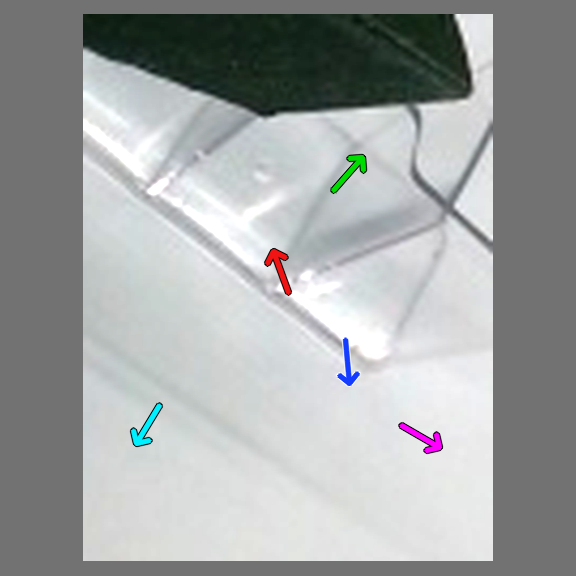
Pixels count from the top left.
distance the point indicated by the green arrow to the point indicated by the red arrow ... 6.1cm
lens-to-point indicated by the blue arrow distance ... 26.3cm
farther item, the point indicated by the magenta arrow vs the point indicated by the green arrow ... The point indicated by the magenta arrow
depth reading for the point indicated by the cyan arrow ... 23.2cm
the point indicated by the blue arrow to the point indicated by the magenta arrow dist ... 3.6cm
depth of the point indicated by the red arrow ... 23.7cm
